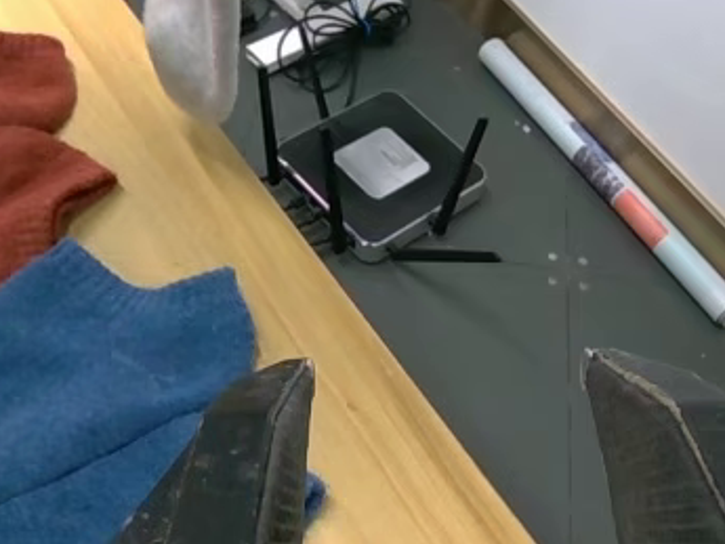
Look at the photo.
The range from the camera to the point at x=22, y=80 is 38.6 cm.
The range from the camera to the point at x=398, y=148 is 122.4 cm.
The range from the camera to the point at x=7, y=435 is 27.8 cm.
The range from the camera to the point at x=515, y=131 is 132.5 cm.
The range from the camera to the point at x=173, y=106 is 39.0 cm.
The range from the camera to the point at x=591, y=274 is 116.5 cm.
